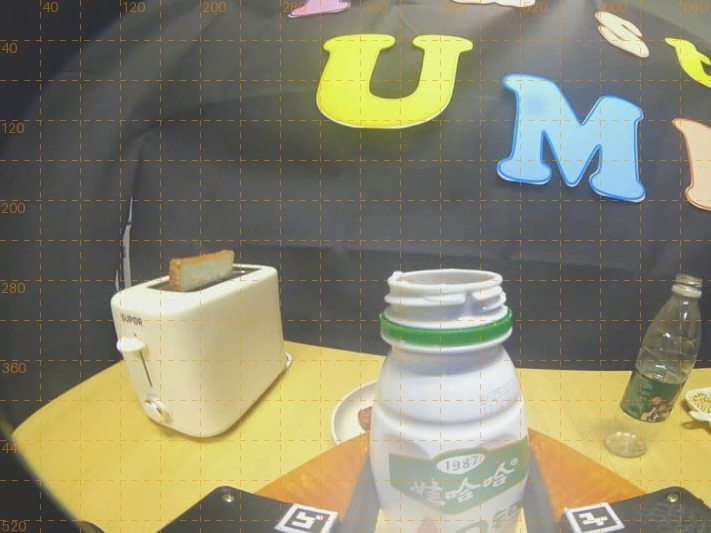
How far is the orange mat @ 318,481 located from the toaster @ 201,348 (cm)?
23.3 centimetres
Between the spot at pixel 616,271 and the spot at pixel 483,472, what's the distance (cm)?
63.1 centimetres
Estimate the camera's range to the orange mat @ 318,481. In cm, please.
9.2 centimetres
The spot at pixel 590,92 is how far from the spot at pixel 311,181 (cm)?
62.6 centimetres
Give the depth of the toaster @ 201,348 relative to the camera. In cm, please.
28.4 centimetres
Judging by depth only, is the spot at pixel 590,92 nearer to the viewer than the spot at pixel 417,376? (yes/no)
No
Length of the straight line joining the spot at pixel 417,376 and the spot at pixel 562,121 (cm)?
67.7 centimetres
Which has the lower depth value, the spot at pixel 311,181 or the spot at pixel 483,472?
The spot at pixel 483,472
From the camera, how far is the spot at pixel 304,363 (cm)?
50.4 centimetres
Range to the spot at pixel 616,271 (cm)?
49.5 centimetres
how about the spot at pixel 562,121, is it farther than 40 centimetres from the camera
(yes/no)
Yes
